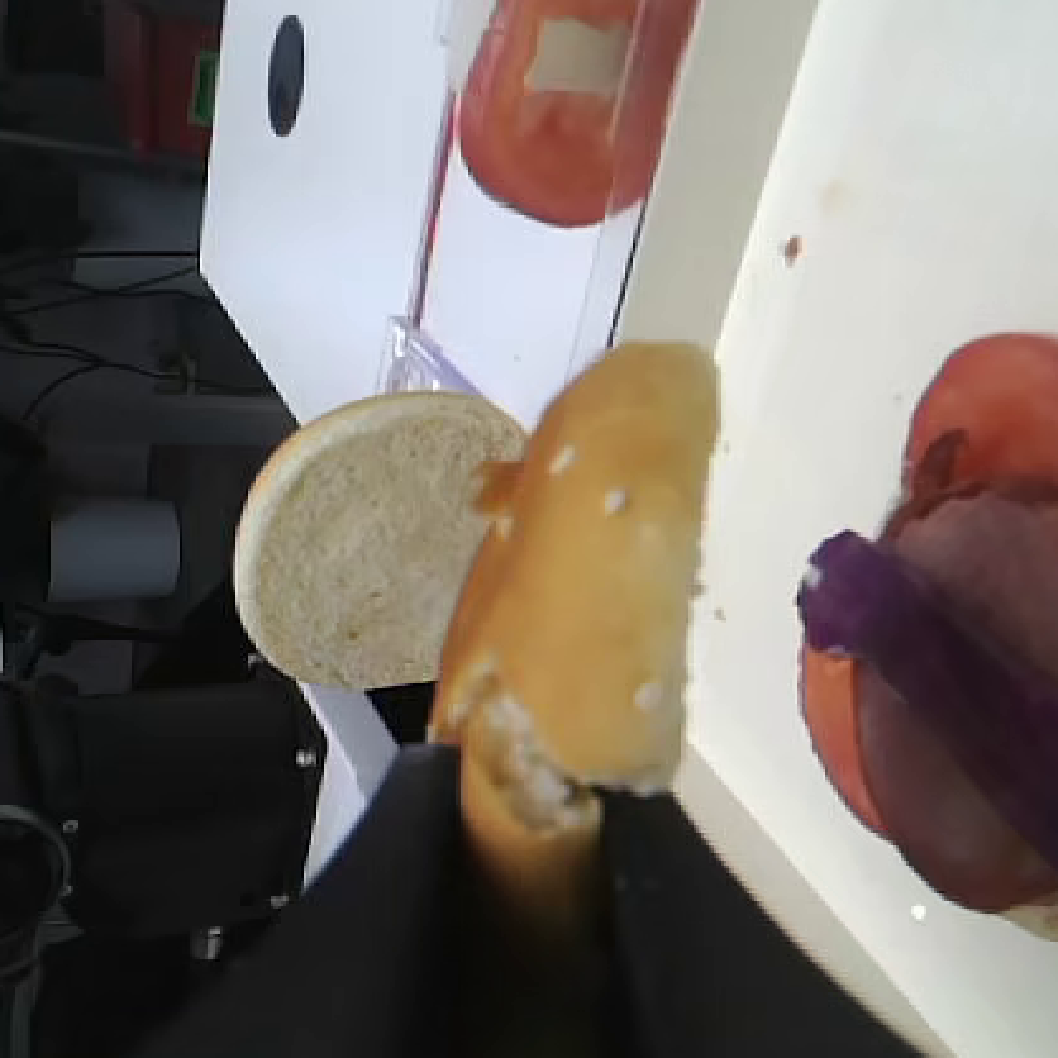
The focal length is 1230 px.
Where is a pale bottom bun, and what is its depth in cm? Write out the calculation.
Location: (358, 530)
Edges: (306, 679), (414, 392)
Span in pixels = √((414 − 306)² + (679 − 392)²) = 307 px
Real span ≈ 8.7 cm
Depth = focal length × real span ÷ span in pixels = 1230 × 8.7 ÷ 307 = 34.9 cm
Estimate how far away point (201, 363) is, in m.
3.110
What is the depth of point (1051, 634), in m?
0.165
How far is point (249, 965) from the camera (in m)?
0.080
